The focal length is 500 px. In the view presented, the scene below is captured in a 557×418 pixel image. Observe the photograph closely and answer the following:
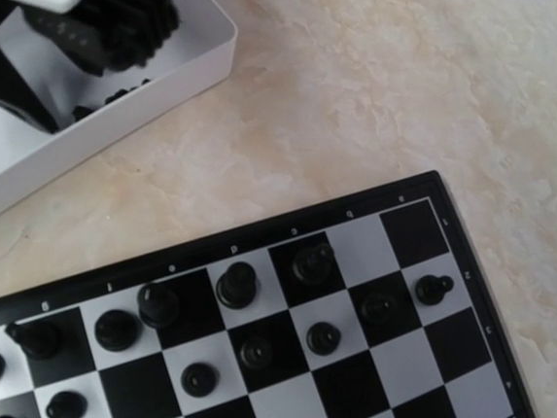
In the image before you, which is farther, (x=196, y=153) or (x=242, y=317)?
(x=196, y=153)

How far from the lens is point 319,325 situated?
234 mm

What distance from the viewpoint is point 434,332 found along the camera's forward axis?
0.804 ft

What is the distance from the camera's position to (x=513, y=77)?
0.329m

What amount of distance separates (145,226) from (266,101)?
0.335ft

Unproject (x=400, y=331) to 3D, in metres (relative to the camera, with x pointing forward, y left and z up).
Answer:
(0.242, -0.061, -0.062)

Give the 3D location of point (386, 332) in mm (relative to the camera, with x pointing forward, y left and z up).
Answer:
(241, -54, -62)

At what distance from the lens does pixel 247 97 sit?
0.950 ft

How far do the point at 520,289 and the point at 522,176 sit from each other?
0.247 ft

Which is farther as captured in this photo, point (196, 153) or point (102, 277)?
point (196, 153)

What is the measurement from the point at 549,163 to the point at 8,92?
1.064ft

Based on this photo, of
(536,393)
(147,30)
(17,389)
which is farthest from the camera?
(536,393)

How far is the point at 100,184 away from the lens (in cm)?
26.0

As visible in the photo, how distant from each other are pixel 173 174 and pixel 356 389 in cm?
14.7

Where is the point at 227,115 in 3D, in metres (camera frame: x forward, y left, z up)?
(0.284, 0.029, 0.054)

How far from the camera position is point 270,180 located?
275 millimetres

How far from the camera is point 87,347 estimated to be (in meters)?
0.217

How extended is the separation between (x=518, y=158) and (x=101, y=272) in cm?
26.3

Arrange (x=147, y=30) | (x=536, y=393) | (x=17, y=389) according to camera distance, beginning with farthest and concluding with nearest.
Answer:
(x=536, y=393) → (x=17, y=389) → (x=147, y=30)

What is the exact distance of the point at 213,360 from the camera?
8.83 inches

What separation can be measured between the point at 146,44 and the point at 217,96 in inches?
5.03

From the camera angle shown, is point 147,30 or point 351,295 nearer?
point 147,30

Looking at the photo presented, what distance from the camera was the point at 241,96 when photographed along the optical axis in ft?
0.949
